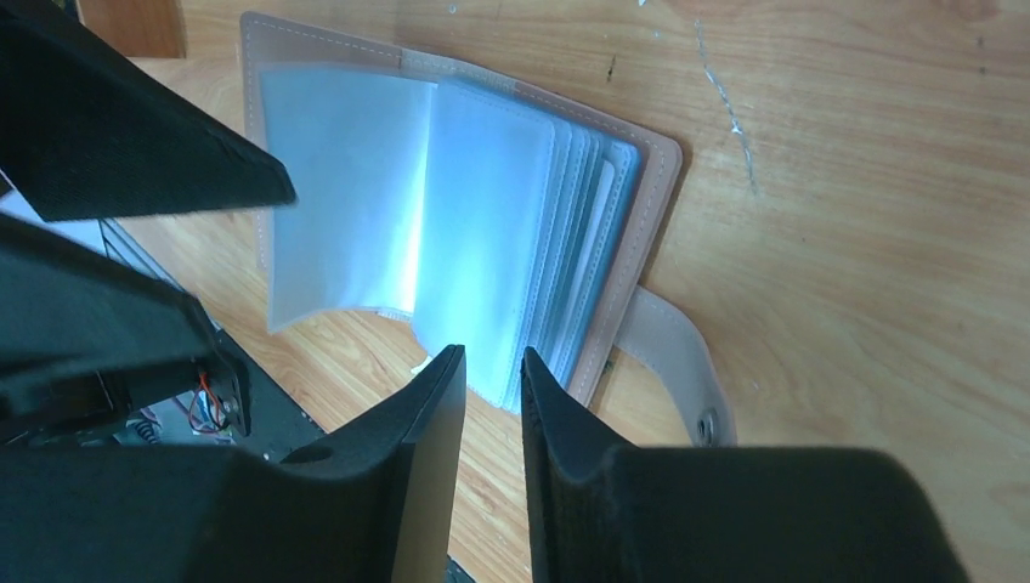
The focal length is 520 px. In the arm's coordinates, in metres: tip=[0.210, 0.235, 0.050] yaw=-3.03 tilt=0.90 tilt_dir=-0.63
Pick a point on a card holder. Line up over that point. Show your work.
Card holder: at (603, 312)
Spot straight below the gripper: (526, 340)
Gap right in the picture ≈ 0.016 m
Gap up in the picture ≈ 0.009 m
Picture right, in the arm's axes = (cos(yaw), sin(yaw)) = (cos(-3.03), sin(-3.03)) = (-0.994, -0.111)
Picture up, in the arm's axes = (-sin(yaw), cos(yaw)) = (0.111, -0.994)
Move = gap right × picture right + gap up × picture up = 0.016 × (-0.994, -0.111) + 0.009 × (0.111, -0.994) = (-0.015, -0.011) m
Goal = tip + move = (0.210, 0.235) + (-0.015, -0.011) = (0.195, 0.224) m
Length of the move = √((-0.015)² + (-0.011)²) = 0.019 m
Lined up to begin with (within 0.02 m)? 0.019 < 0.02, so yes
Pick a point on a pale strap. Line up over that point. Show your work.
Pale strap: at (660, 339)
Spot straight below the gripper: (526, 340)
Gap right in the picture ≈ 0.035 m
Gap up in the picture ≈ 0.005 m
Picture right, in the arm's axes = (cos(yaw), sin(yaw)) = (cos(-3.03), sin(-3.03)) = (-0.994, -0.111)
Picture up, in the arm's axes = (-sin(yaw), cos(yaw)) = (0.111, -0.994)
Move = gap right × picture right + gap up × picture up = 0.035 × (-0.994, -0.111) + 0.005 × (0.111, -0.994) = (-0.034, -0.009) m
Goal = tip + move = (0.210, 0.235) + (-0.034, -0.009) = (0.176, 0.226) m
Length of the move = √((-0.034)² + (-0.009)²) = 0.035 m
Lined up to begin with (within 0.02 m)? 0.035 ≥ 0.02, so no
